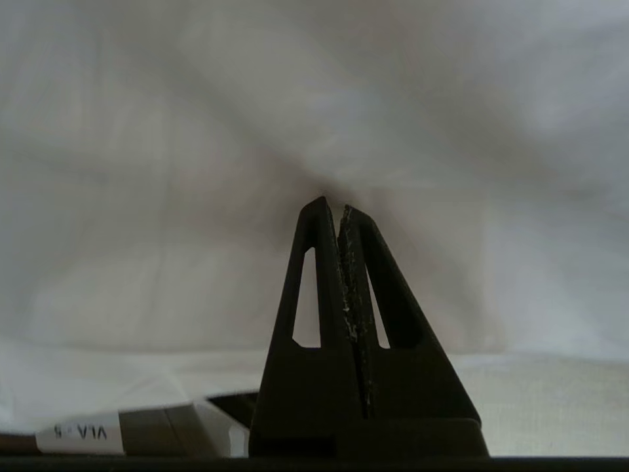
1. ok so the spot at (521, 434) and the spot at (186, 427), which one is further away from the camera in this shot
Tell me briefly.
The spot at (521, 434), it's more distant.
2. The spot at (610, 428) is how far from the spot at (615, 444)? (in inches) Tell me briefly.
Somewhere around 1.1 inches.
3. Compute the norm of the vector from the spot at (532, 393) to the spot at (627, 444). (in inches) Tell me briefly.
I'd say 6.0 inches.
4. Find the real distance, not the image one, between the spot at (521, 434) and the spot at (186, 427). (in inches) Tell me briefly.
That's roughly 19.1 inches.
